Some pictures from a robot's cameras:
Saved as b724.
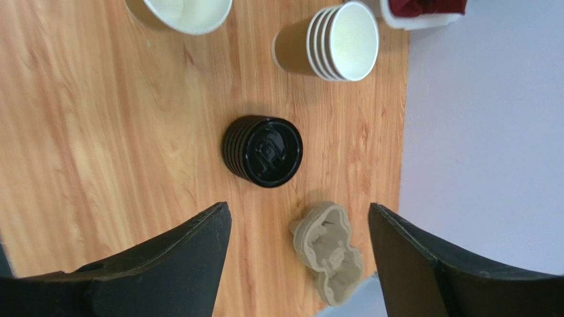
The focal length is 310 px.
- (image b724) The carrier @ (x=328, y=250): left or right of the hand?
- Right.
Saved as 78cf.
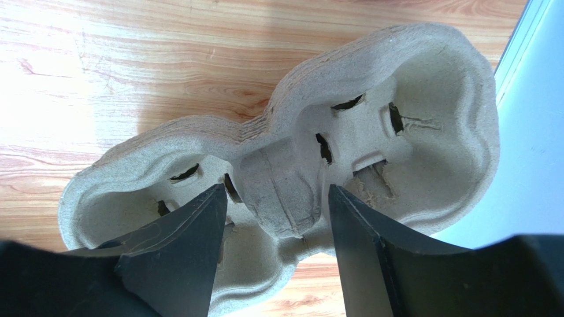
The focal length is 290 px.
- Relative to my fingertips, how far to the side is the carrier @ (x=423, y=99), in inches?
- Right: 3 inches.
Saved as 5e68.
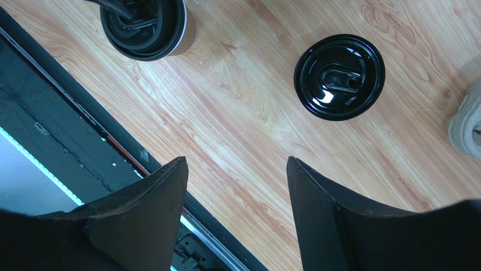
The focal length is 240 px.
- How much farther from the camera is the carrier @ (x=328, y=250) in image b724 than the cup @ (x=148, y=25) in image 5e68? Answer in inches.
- 12 inches.
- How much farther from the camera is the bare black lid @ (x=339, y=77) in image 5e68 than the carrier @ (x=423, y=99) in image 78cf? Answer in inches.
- 5 inches.
